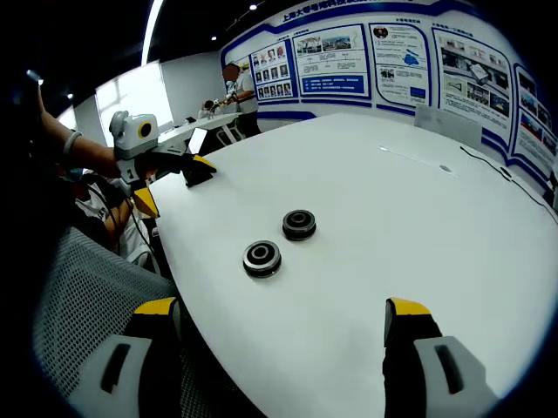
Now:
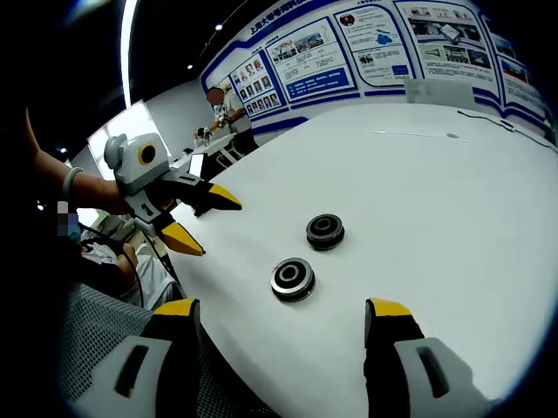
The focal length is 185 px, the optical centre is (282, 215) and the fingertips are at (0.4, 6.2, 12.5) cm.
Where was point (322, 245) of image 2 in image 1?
[293, 235]
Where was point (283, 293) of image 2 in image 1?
[251, 267]
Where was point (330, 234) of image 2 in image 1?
[303, 228]
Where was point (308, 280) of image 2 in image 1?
[275, 261]
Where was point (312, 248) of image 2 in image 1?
[284, 236]
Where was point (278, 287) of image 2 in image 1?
[248, 262]
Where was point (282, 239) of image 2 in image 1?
[259, 223]
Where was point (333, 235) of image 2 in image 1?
[305, 229]
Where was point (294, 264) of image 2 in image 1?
[265, 245]
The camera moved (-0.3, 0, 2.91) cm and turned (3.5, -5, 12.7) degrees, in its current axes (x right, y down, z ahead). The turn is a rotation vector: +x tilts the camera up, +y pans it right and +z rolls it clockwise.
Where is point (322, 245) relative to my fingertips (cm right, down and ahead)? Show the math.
In image 1: (293, 235)
Lens distortion: small
With the camera's turn undone = (293, 235) rotated by (-3.5, 5, -12.7) degrees = (315, 242)
Parallax in x = 315 - 322 = -7 px, too small to triangulate
Estimated depth ~ 19.5 cm
Right of the camera ~ 4.3 cm
Down from the camera ~ 3.3 cm
From the fingertips = (right, down, depth) - fingertips = (4.3, 3.3, 19.5) - (0.4, 6.2, 12.5) = (3.9, -2.9, 7.0) cm
Would closing now pinch that exact spot? no
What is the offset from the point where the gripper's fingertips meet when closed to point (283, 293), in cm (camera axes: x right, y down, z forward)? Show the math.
In image 1: (251, 267)
Lens distortion: too large to triangulate
Estimated depth ~ 15.5 cm
Right of the camera ~ 0.1 cm
Down from the camera ~ 7.0 cm
From the fingertips = (right, down, depth) - fingertips = (0.1, 7.0, 15.5) - (0.4, 6.2, 12.5) = (-0.3, 0.8, 3.0) cm
Would closing now pinch that exact spot? no
